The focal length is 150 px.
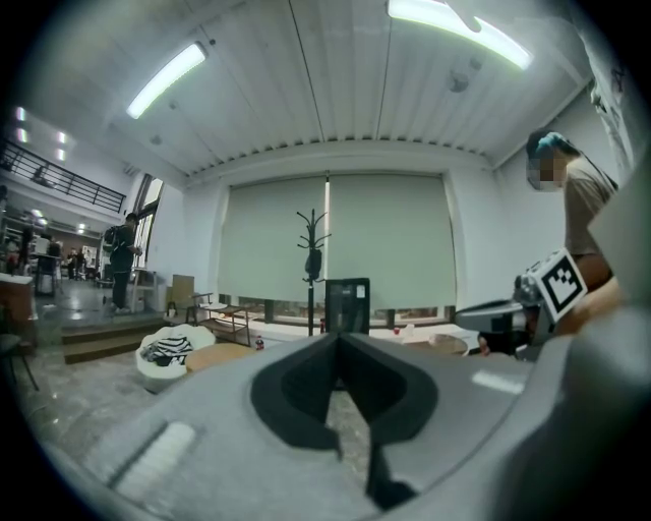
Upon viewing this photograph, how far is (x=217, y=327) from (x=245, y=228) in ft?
4.516

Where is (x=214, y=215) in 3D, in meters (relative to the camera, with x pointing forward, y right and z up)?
(1.949, -1.773, 0.626)

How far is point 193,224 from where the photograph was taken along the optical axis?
6.485 feet

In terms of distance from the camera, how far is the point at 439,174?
1849 mm

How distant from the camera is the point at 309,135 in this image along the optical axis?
1.681 m

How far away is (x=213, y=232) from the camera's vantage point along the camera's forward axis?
1.935m

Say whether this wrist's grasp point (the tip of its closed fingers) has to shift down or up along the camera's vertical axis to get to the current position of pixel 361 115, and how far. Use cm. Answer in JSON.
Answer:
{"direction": "up", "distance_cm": 164.7}

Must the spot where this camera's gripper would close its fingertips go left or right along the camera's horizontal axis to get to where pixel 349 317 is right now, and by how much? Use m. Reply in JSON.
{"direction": "right", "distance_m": 0.140}

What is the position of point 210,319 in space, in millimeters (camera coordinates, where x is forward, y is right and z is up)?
(1591, -1561, -805)

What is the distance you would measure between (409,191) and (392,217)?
0.480m

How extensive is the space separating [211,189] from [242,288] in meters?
1.719

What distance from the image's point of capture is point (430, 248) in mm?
1750

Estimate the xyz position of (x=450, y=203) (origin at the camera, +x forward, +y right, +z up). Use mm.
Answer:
(1754, 1641, 743)

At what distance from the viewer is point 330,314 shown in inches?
48.39

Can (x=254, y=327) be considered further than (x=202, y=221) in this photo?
No

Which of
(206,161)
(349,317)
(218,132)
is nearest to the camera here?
(349,317)

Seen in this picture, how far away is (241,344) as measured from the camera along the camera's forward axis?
1.567 meters

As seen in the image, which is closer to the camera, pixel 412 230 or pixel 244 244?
pixel 412 230

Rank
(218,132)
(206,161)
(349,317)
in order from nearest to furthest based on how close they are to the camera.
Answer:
(349,317), (218,132), (206,161)

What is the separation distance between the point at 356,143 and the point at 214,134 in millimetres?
1895

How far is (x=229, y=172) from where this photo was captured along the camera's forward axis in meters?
1.946

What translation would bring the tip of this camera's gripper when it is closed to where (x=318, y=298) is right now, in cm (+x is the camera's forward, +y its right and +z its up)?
(171.3, -16.1, -46.0)

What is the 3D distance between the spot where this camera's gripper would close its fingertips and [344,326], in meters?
1.221

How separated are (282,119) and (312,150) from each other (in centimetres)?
54.9

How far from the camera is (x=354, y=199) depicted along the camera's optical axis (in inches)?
76.41

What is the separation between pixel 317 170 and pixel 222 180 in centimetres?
158.3

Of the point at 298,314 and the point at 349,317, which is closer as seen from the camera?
the point at 349,317
